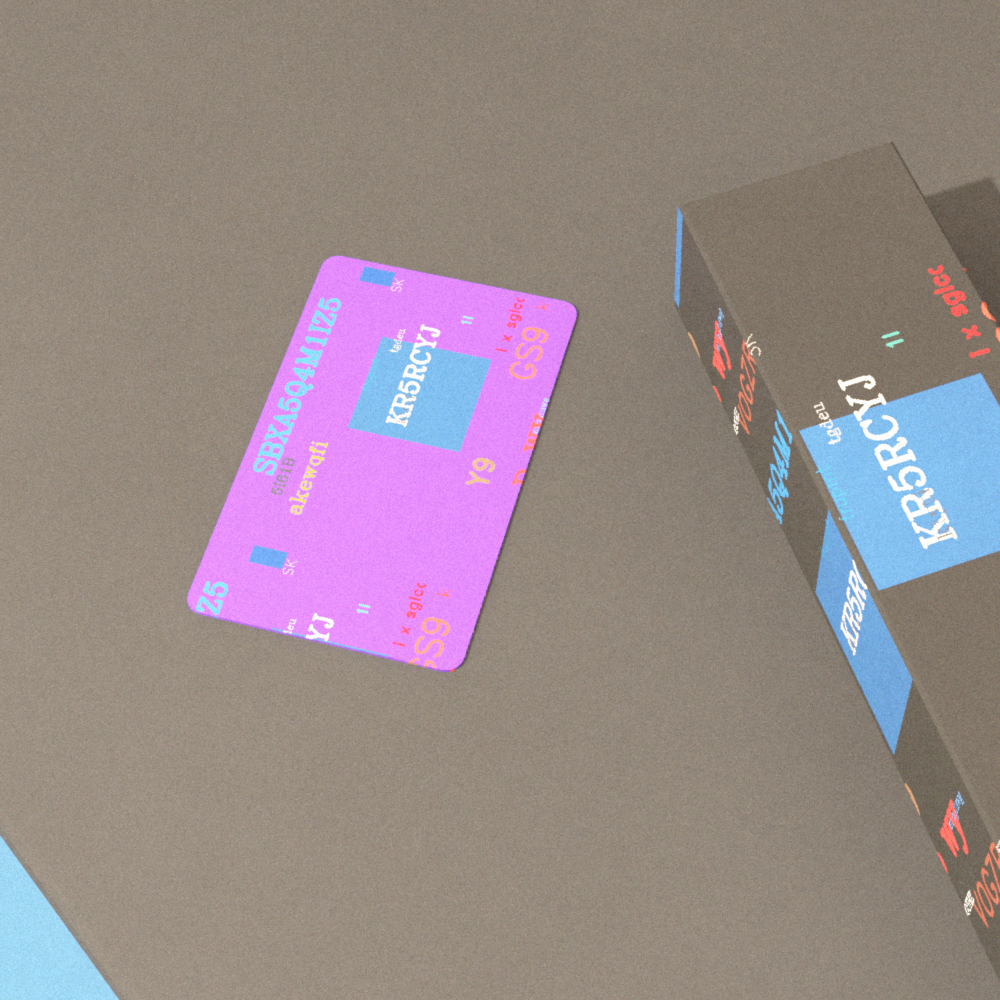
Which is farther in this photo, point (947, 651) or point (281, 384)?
point (281, 384)

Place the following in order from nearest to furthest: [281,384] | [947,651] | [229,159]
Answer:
1. [947,651]
2. [281,384]
3. [229,159]

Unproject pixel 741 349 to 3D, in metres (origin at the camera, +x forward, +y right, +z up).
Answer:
(0.407, 0.044, 0.028)

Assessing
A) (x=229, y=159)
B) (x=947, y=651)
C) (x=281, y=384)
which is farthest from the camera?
(x=229, y=159)

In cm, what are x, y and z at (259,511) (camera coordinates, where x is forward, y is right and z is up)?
(42.6, -4.6, -0.2)

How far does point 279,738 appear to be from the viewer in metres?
0.401

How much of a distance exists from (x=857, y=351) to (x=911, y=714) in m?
0.068

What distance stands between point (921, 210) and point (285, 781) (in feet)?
0.519

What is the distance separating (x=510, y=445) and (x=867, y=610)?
0.279 ft

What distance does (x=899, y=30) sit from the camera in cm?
48.3

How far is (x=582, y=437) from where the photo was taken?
1.418 feet

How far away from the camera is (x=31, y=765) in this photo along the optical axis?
1.315ft

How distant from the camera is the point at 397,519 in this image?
42.3 centimetres

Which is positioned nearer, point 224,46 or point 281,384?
point 281,384

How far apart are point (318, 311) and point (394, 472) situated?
0.042m

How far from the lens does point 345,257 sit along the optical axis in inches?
17.99

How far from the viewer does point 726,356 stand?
419 millimetres

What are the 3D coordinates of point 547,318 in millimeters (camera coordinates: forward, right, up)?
(446, 10, 36)

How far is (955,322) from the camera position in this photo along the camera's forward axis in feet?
1.320

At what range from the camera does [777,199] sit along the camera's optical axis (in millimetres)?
419

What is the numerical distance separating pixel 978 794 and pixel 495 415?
12.8cm

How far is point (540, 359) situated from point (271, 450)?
0.185 ft
